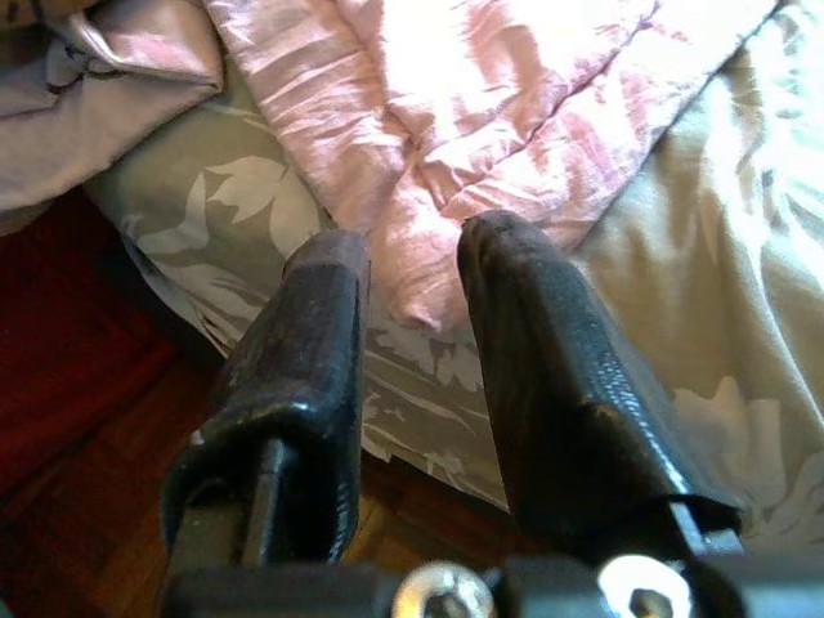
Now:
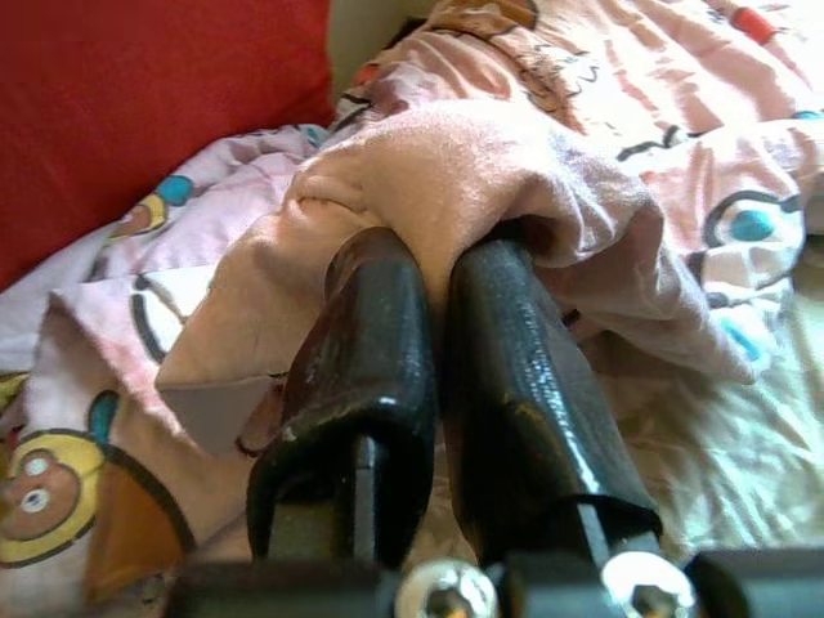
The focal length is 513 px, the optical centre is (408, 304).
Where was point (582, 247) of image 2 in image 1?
moved
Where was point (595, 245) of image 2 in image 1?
moved
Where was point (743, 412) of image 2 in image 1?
out of view
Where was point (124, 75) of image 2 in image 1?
out of view
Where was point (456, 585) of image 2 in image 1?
on the gripper
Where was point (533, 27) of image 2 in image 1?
out of view
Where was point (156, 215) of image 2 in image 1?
out of view
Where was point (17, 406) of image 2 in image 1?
out of view
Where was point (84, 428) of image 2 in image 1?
out of view
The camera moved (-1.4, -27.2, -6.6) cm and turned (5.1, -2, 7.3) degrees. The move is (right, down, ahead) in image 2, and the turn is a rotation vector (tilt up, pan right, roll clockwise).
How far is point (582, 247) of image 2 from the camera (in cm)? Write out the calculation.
Same point in image 1: it moved, so can't triangulate
Depth by eye ~ 8.8 cm
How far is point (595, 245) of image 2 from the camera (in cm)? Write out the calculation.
Same point in image 1: it moved, so can't triangulate
Depth by eye ~ 9.2 cm
